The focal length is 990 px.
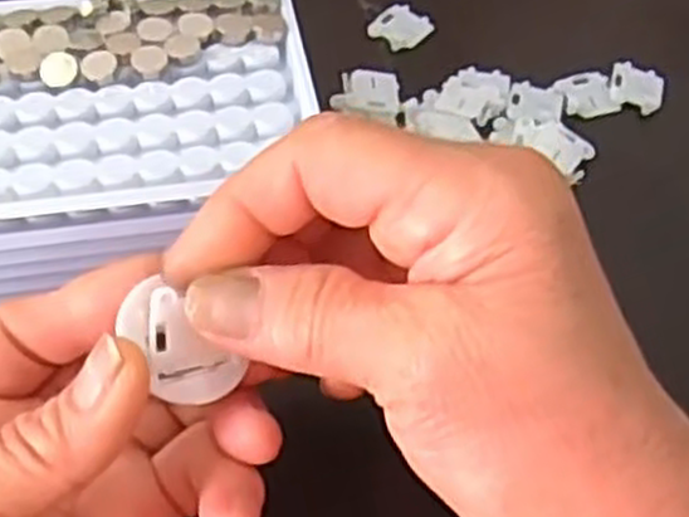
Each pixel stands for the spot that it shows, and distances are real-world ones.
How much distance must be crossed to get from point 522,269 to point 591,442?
3.6cm

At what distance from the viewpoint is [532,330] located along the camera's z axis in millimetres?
189

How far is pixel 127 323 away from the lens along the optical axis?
9.22 inches

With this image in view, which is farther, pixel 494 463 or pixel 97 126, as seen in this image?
pixel 97 126

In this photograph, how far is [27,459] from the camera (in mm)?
218

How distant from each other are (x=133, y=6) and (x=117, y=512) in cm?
16.2

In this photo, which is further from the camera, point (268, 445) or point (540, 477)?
point (268, 445)

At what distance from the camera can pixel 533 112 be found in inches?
14.54

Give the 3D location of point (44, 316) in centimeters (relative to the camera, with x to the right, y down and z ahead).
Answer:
(-7.5, 1.4, 25.0)

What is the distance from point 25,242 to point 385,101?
0.15m

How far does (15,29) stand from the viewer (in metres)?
0.31

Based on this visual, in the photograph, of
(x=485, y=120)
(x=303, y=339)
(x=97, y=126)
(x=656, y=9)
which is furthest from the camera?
(x=656, y=9)

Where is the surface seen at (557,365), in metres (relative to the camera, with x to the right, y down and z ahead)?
(0.041, 0.020, 0.189)

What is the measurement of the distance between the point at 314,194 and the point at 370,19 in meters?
0.20

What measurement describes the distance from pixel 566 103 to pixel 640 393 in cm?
19.9

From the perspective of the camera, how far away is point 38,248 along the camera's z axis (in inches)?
11.40

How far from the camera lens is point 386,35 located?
39.6 centimetres

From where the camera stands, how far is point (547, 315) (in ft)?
0.62

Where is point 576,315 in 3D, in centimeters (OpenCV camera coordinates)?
(4.5, 1.1, 19.2)

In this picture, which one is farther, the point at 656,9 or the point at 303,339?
the point at 656,9

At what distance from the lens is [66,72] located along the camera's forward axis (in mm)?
304

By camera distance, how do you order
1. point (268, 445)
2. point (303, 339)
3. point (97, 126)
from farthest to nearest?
point (97, 126), point (268, 445), point (303, 339)
